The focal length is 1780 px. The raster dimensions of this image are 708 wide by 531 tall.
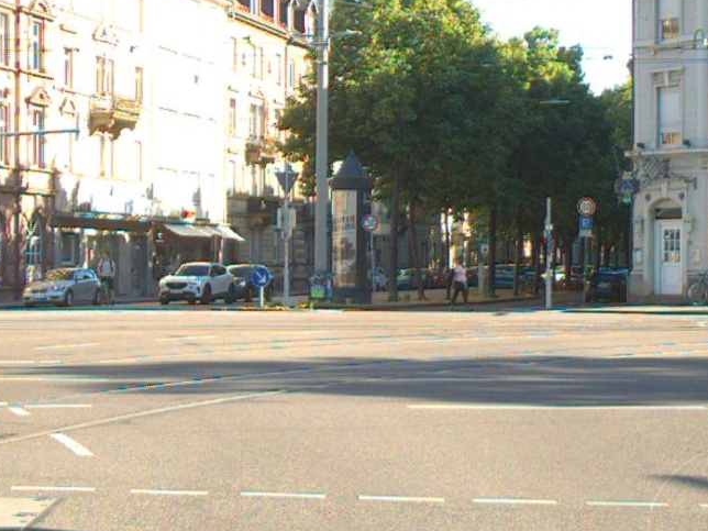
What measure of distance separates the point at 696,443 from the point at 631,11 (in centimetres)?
4775

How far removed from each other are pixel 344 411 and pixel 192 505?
235 inches

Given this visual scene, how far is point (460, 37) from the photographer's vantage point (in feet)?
229

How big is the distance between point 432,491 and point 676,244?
162ft

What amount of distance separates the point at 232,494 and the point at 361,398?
6.88 meters

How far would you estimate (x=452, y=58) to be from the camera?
69.7 meters

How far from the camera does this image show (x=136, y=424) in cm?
1465

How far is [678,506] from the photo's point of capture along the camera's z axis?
10611mm

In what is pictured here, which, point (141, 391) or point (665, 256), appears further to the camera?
point (665, 256)

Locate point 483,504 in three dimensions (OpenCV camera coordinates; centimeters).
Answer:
(77, 136, 1066)

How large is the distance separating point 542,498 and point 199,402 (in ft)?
21.1

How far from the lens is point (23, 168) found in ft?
240

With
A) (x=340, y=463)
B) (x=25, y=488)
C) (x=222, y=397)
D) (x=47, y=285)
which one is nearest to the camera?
(x=25, y=488)

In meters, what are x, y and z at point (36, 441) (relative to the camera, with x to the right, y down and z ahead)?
(-2.38, 1.26, 13.31)

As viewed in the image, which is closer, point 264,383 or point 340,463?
point 340,463

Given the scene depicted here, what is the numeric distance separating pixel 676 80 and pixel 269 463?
1905 inches

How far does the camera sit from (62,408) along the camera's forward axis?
1588 centimetres

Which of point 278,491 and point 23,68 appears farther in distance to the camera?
point 23,68

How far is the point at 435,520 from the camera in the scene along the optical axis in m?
9.82

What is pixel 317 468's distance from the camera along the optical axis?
39.4ft

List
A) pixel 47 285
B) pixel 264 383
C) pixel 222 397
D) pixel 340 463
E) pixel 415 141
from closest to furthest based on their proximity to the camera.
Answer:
pixel 340 463
pixel 222 397
pixel 264 383
pixel 47 285
pixel 415 141

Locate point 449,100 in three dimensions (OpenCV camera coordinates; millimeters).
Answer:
(3669, -6063, 68528)

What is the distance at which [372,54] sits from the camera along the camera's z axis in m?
67.5
